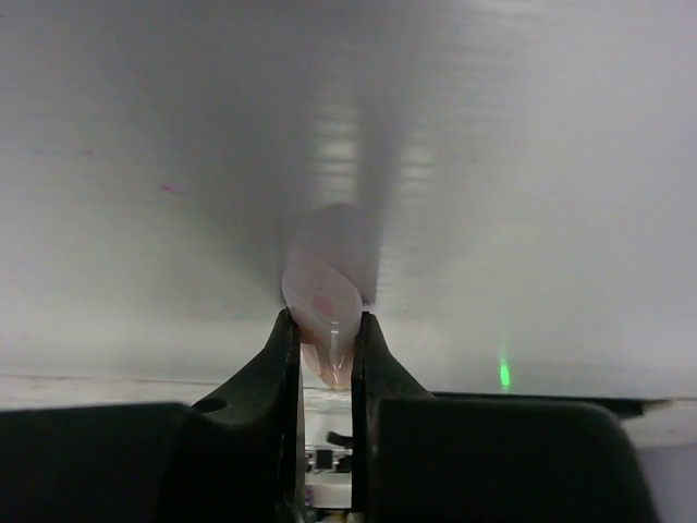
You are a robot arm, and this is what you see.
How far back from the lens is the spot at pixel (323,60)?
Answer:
2.5 inches, roughly.
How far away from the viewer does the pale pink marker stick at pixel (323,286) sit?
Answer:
4.8 inches or so.
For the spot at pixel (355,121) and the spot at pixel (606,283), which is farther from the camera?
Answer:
The spot at pixel (606,283).
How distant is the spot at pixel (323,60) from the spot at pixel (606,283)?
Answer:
Straight line: 4.5 inches.
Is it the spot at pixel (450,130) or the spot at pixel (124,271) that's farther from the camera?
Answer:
The spot at pixel (124,271) is the more distant one.
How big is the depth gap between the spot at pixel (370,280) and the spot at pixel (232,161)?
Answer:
It's 1.7 inches farther away.
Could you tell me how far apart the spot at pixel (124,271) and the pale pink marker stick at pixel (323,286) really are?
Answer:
I'd say 2.5 inches.
